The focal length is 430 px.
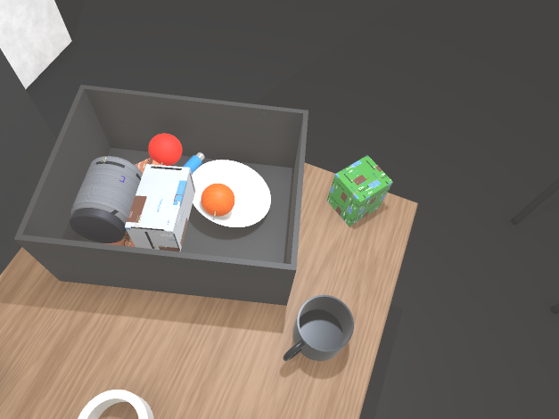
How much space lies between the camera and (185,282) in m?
0.701

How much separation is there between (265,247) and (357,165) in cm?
22.9

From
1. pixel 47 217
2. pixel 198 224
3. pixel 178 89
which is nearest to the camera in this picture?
pixel 47 217

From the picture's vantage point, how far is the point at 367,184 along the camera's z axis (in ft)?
2.561

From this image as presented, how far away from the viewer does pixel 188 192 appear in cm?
70.5

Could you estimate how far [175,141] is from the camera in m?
0.778

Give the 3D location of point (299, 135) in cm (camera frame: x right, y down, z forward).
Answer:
(3.7, -13.7, 81.0)

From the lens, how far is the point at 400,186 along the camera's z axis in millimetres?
1876

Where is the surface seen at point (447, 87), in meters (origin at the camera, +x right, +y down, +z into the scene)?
(0.844, -0.613, 2.187)

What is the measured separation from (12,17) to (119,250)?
1.709m

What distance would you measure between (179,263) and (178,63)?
175.4 cm

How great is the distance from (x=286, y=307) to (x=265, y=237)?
13.8cm

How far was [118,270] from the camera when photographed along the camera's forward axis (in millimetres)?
682

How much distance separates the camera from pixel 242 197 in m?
0.848

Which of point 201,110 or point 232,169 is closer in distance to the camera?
point 201,110

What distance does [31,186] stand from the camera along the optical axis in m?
1.284
